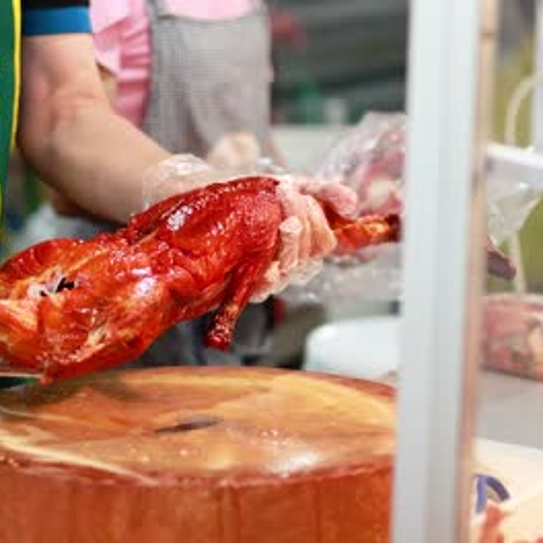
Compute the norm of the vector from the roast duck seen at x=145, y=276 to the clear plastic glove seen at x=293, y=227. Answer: approximately 16.5 cm
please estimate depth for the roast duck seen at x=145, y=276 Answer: approximately 198.6 cm
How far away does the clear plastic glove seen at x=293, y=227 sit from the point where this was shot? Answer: approximately 207.2 cm
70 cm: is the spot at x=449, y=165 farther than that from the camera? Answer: yes
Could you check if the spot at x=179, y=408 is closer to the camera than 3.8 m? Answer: yes
